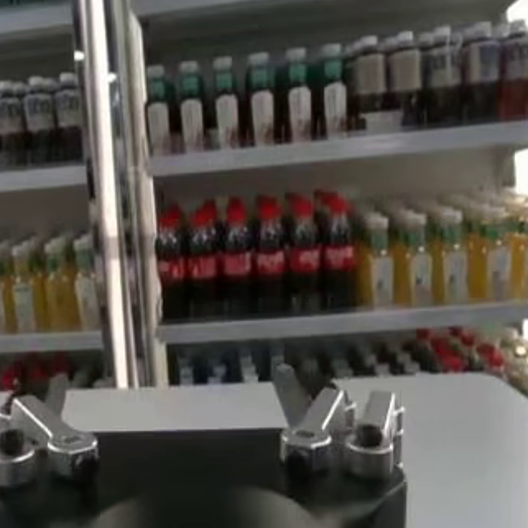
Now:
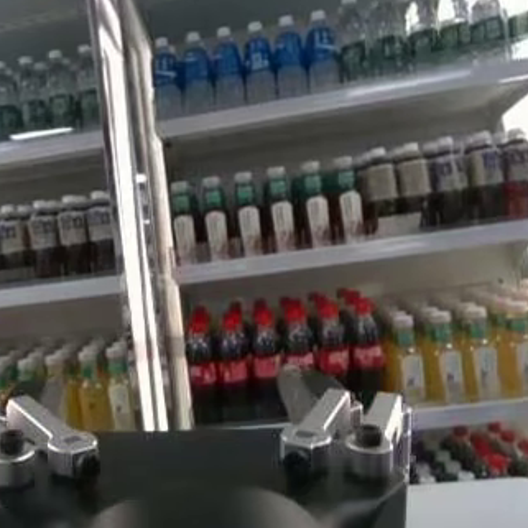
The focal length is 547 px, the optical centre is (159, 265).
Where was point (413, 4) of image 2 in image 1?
out of view
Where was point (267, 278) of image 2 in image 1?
[242, 173]
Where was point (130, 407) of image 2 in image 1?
[97, 301]
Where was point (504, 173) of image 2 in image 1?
[500, 70]
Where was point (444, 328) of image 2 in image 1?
[419, 231]
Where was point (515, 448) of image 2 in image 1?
[473, 351]
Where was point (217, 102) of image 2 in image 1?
out of view
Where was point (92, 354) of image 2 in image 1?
[60, 246]
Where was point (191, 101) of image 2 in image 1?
out of view
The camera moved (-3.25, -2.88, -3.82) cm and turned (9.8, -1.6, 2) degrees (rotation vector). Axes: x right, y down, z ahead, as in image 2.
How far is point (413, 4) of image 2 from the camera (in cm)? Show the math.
Same point in image 1: out of view, so can't triangulate
Estimated depth ≈ 121.7 cm
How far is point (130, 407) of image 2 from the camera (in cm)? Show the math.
Same point in image 1: (97, 301)
Lens distortion: small
With the camera's turn undone = (97, 301) rotated by (-9.8, 1.6, -2) degrees = (114, 399)
Shift in x = 114 - 130 = -16 px
Pixels from centre = 114 - 159 = -45 px
Depth = (focal length · move right - pixels from centre · move ahead) / shift = (547 · (-3.25) - (-45) · (-3.82)) / (-16) = (-1777.75 - 171.9) / (-16) = -1949.65 / (-16) = 121.9 cm
